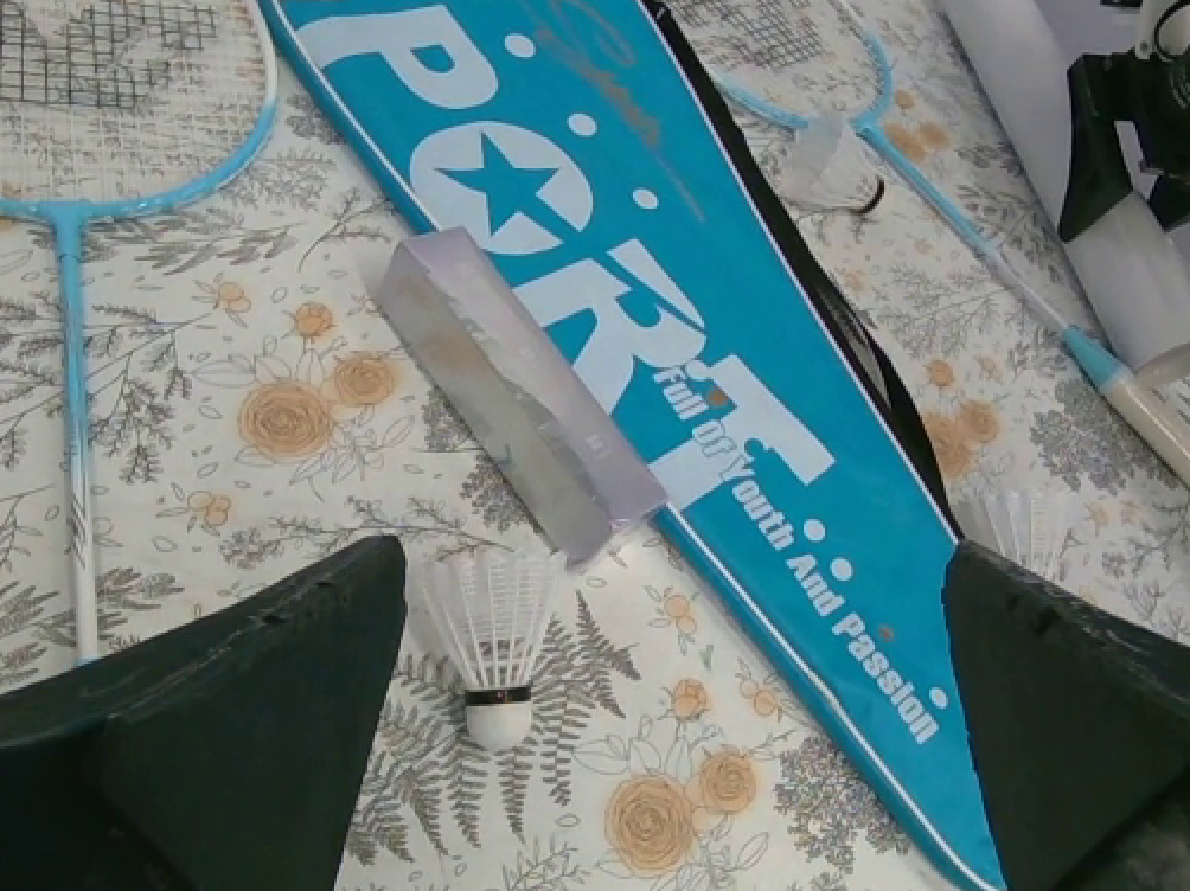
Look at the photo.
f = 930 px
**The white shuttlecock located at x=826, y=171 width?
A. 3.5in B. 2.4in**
B

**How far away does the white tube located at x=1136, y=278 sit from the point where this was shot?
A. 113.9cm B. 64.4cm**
B

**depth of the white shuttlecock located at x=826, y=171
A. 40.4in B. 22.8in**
B

